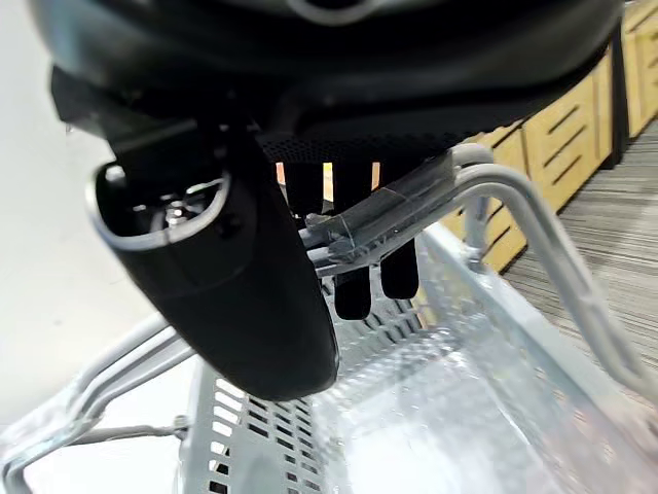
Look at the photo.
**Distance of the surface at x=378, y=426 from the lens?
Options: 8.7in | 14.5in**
14.5in

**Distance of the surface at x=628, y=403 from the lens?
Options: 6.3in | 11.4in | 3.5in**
6.3in

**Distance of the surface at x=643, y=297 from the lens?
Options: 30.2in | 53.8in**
30.2in

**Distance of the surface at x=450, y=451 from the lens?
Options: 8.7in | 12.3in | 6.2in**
12.3in

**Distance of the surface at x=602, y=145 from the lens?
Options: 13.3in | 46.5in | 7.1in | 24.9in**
46.5in

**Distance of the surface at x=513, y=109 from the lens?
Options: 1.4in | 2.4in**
2.4in

